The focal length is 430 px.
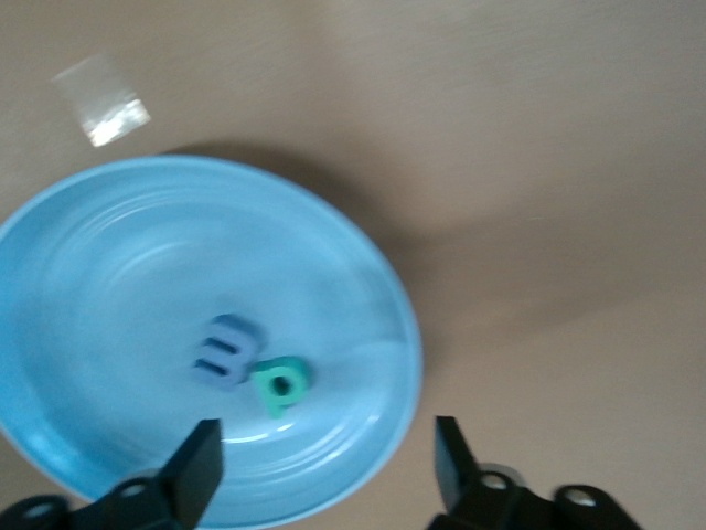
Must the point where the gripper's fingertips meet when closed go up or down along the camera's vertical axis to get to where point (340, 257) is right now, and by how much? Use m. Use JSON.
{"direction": "up", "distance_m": 0.067}

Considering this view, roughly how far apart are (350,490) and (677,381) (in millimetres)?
189

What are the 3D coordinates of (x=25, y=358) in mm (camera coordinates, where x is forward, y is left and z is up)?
(197, 154, -41)

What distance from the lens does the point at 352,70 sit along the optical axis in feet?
0.559

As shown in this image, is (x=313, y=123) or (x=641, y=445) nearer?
(x=313, y=123)

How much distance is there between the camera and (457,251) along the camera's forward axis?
201 mm

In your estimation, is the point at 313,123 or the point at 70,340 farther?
the point at 70,340

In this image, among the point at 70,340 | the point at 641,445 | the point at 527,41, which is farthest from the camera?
the point at 641,445

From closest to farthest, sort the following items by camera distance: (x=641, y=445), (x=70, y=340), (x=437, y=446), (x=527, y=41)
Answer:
(x=437, y=446) < (x=527, y=41) < (x=70, y=340) < (x=641, y=445)

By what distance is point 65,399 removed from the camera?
21.1 centimetres

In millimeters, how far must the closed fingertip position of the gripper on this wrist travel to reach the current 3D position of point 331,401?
57

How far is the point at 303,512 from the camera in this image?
22.7cm

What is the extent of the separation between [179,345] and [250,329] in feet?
0.119

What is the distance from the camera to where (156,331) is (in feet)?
0.671

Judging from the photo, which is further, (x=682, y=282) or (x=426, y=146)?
(x=682, y=282)

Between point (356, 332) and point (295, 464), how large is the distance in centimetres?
8.7

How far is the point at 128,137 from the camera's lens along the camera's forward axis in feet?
0.578

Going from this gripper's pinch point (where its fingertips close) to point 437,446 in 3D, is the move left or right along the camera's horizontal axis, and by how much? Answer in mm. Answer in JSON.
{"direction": "right", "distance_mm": 38}

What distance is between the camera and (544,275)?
0.207m

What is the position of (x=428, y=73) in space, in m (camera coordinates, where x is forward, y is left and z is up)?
(0.172, -0.029, 0.079)

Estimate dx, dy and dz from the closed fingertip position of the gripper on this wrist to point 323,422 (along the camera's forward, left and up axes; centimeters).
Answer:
(6.1, 0.7, -1.8)

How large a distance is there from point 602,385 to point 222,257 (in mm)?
211

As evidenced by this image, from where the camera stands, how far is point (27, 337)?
0.635 feet

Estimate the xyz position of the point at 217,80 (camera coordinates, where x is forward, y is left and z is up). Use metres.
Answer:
(0.170, 0.055, 0.076)

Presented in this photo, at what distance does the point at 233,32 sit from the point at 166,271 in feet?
0.342

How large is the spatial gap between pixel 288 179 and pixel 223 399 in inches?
4.68

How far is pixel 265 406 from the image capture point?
0.223 metres
